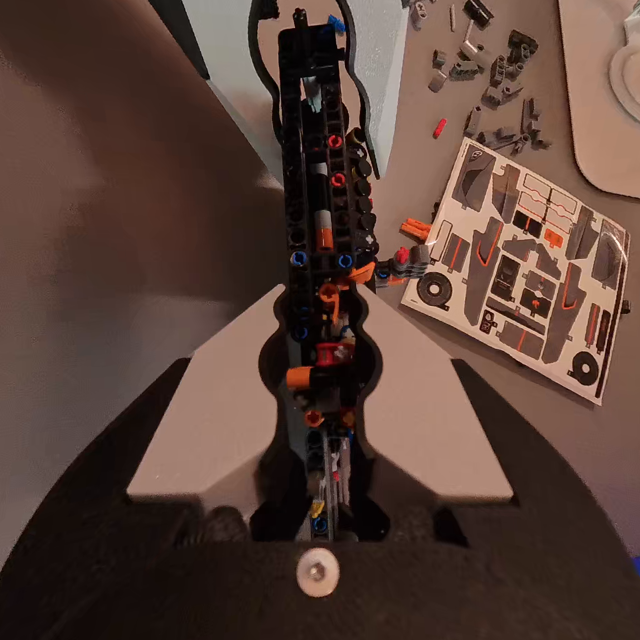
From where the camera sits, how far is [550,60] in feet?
1.052

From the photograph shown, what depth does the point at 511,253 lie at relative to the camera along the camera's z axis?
0.263 meters

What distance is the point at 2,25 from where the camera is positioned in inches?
8.87

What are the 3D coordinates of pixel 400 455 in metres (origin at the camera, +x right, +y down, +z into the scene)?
(0.015, 0.026, 0.069)

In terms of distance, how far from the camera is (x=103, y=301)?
0.206m

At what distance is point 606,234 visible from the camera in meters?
0.288

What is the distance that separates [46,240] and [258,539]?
7.98 inches

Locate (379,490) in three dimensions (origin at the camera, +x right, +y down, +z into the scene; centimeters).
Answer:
(1.2, 3.4, 7.3)

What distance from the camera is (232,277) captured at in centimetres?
22.5

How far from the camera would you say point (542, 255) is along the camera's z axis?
10.57 inches

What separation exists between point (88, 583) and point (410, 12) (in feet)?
1.290

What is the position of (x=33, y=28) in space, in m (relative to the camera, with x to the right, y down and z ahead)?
(-0.178, -0.182, 0.229)

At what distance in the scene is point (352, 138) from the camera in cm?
15.9

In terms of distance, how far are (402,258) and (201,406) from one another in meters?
0.108

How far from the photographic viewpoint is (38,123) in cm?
21.8
